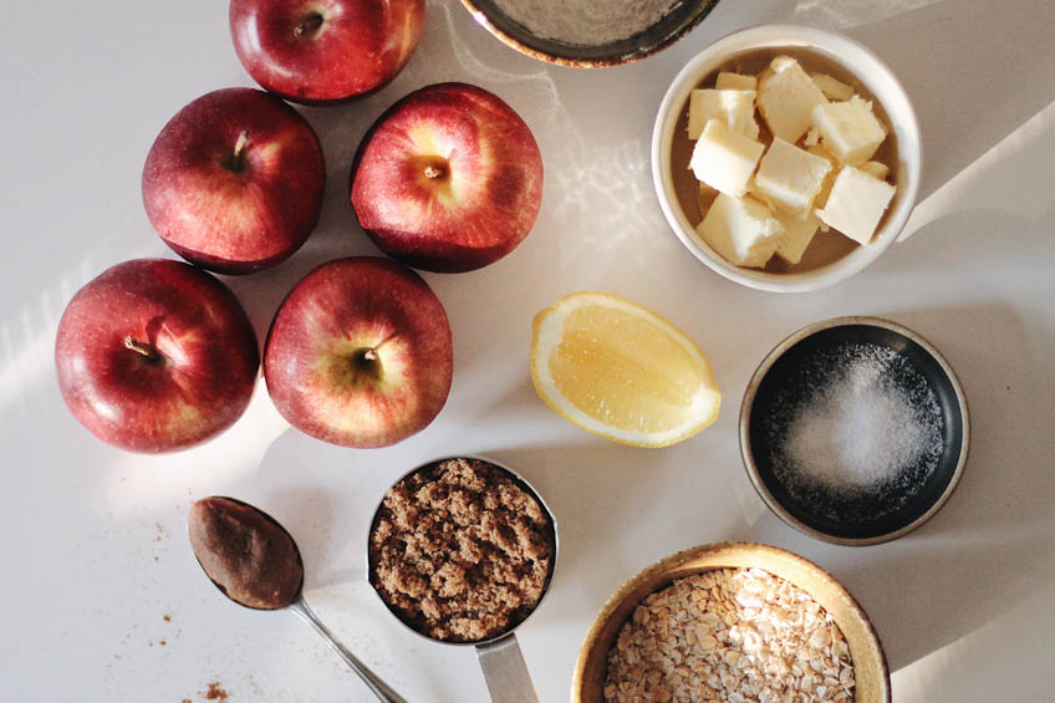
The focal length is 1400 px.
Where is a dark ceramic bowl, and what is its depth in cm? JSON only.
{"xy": [803, 385], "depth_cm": 54.0}
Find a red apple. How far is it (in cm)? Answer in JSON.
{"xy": [154, 356], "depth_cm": 50.5}
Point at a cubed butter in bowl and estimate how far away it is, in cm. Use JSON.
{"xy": [786, 157], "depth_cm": 51.4}
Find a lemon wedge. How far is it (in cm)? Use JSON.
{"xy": [621, 371], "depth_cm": 53.9}
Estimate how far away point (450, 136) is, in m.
0.500
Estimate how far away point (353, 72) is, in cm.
50.0
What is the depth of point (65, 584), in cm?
56.3
